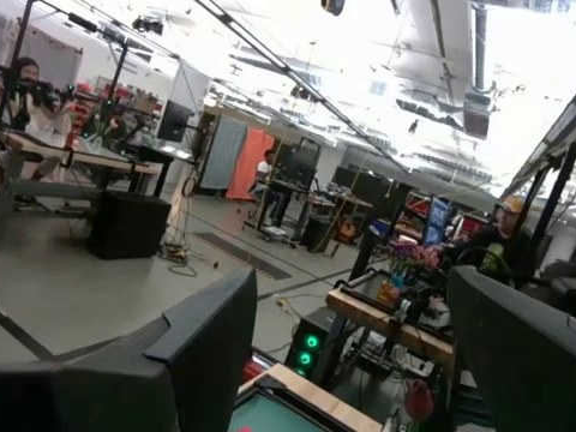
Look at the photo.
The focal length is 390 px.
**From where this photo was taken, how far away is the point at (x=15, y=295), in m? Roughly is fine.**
2.62

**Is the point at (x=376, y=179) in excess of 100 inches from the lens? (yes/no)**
Yes.

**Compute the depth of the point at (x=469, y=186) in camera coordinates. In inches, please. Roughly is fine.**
205

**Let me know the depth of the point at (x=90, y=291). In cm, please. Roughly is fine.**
302

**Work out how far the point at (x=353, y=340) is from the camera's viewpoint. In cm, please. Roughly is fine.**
276

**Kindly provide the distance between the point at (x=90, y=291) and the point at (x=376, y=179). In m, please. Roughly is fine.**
4.03

